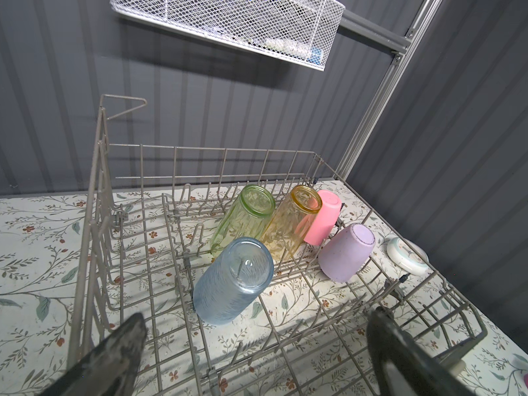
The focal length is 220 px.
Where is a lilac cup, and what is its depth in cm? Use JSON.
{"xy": [345, 253], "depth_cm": 41.9}
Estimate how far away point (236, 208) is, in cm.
35.3
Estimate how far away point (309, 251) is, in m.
0.56
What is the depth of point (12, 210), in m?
0.43
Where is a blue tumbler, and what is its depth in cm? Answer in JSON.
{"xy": [239, 275], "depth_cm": 25.2}
